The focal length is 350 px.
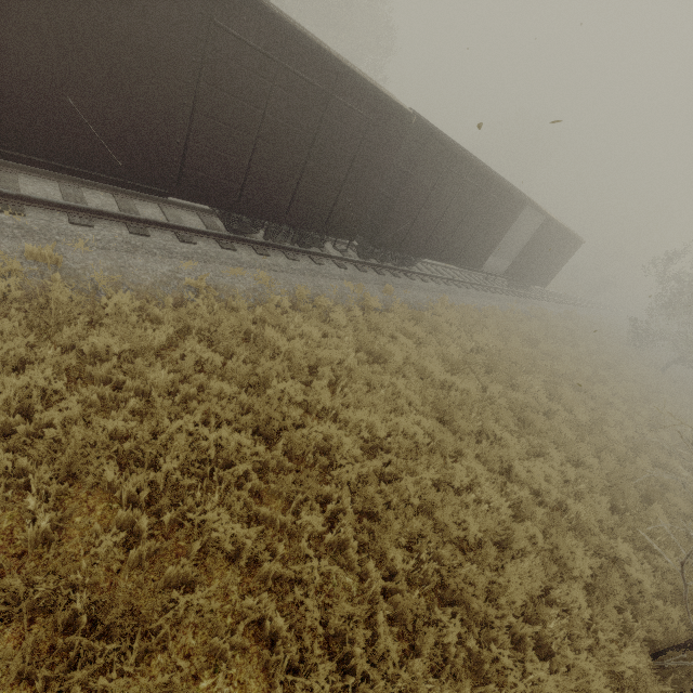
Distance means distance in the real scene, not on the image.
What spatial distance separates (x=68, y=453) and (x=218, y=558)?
6.90 feet

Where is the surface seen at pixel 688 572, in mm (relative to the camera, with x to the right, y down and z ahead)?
(7460, 4930, 7566)

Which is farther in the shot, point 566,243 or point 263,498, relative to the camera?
point 566,243

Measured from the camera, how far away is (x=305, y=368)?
271 inches

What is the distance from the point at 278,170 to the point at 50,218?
183 inches

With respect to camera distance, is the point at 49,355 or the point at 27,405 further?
the point at 49,355

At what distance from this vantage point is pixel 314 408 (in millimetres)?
6680

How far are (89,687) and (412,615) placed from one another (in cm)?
329

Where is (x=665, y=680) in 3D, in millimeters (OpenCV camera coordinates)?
(5108, 5351, 5551)

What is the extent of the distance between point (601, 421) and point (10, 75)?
16824 mm

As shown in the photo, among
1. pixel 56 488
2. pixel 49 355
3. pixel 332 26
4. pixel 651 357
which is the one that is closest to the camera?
pixel 56 488

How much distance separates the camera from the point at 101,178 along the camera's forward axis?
620 cm

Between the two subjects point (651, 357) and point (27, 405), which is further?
point (651, 357)

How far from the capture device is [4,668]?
2.65 meters

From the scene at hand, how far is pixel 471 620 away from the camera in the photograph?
4598mm

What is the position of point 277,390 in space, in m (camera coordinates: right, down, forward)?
(-1.19, 0.76, 5.97)

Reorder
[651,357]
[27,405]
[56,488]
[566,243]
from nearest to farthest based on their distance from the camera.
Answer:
[56,488]
[27,405]
[566,243]
[651,357]

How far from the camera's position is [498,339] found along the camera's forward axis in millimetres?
14312

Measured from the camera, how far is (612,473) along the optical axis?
32.0 ft

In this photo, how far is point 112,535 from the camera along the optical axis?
3.73 metres

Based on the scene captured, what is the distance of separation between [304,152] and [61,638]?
8.90 metres

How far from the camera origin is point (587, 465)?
9.45 metres

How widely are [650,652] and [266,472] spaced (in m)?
7.14
